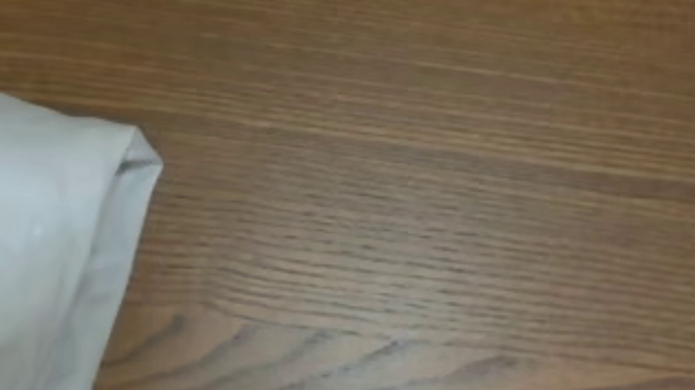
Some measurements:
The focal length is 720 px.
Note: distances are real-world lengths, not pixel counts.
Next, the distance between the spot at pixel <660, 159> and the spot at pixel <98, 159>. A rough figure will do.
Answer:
roughly 27 centimetres
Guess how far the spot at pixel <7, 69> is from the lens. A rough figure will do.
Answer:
Approximately 31 centimetres.
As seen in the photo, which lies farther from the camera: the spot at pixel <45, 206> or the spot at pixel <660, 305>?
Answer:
Farther: the spot at pixel <660, 305>
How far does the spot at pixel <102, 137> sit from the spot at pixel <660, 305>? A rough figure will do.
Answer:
Around 26 centimetres, point to point.
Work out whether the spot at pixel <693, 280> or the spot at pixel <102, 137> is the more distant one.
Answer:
The spot at pixel <693, 280>, it's more distant.
